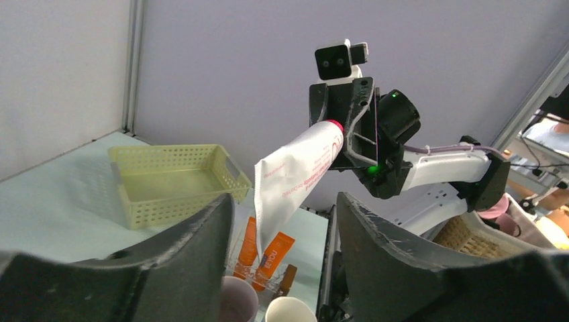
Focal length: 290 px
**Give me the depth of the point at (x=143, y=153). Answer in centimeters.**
73.6 cm

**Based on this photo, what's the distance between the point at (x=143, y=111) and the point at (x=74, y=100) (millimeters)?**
222 mm

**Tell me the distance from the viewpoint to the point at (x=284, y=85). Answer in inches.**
32.1 in

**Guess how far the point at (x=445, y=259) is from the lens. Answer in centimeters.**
6.2 cm

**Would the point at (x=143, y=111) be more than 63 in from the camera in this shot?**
no

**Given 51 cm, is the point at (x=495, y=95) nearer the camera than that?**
no

